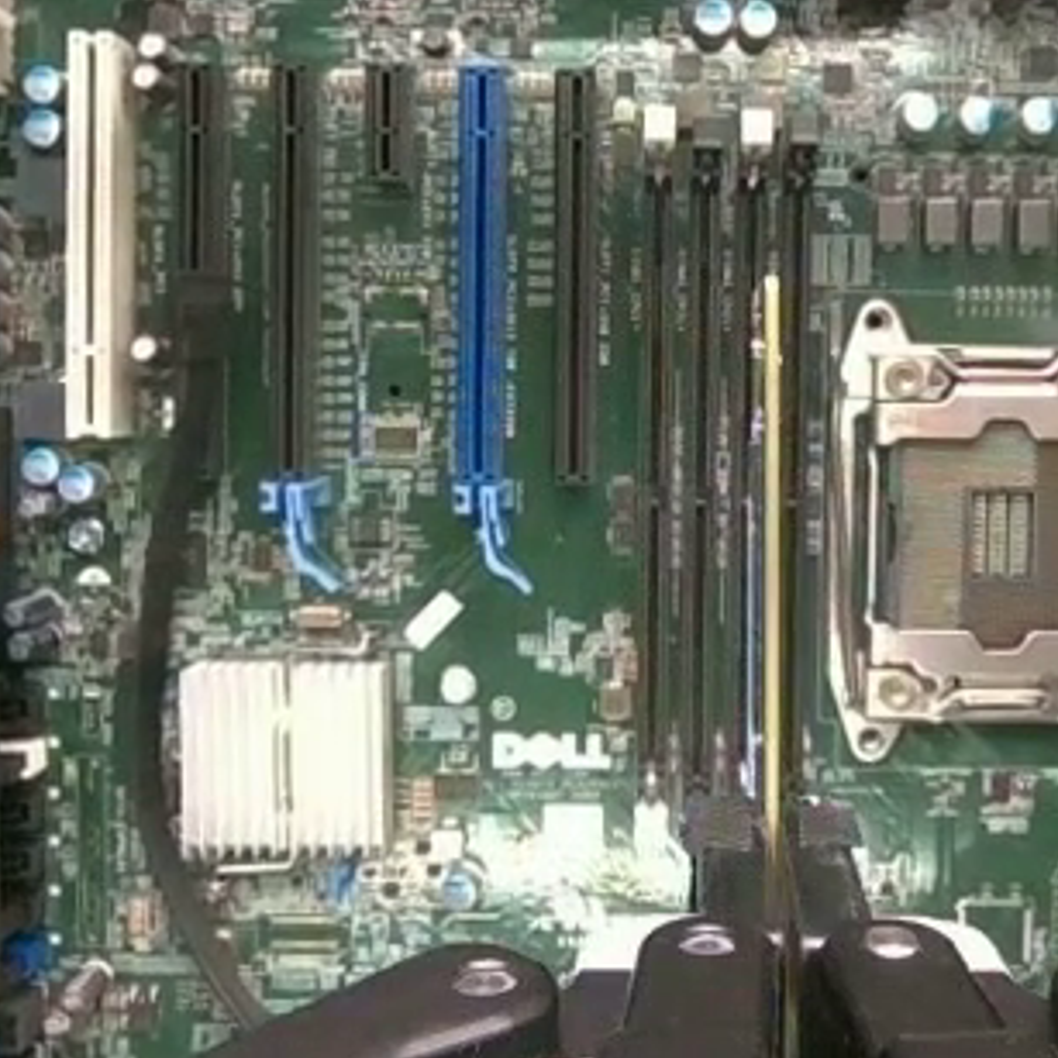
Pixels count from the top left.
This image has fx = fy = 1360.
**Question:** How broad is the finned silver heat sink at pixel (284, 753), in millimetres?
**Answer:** 46 mm

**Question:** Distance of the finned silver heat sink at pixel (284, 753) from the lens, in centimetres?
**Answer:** 29.7 cm

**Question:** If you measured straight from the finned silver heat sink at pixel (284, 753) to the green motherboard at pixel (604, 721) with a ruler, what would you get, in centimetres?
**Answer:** 7.0 cm

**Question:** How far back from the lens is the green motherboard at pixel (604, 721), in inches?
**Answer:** 12.1 in

